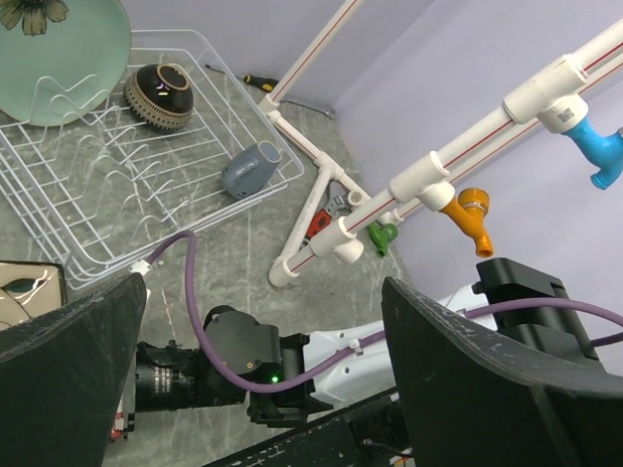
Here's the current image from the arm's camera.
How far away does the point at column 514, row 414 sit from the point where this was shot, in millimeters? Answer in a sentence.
In this image, the depth of the point at column 514, row 414 is roughly 68 mm.
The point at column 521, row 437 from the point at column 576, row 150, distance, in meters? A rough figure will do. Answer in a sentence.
The point at column 576, row 150 lies at a distance from the point at column 521, row 437 of about 0.87 m.
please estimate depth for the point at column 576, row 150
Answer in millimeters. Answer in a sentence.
From the viewpoint of this photo, the point at column 576, row 150 is 796 mm away.
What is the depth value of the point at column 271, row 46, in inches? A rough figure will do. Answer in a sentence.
The point at column 271, row 46 sits 36 in from the camera.
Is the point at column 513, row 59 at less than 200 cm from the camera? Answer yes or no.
Yes
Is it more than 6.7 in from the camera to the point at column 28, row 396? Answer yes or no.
No
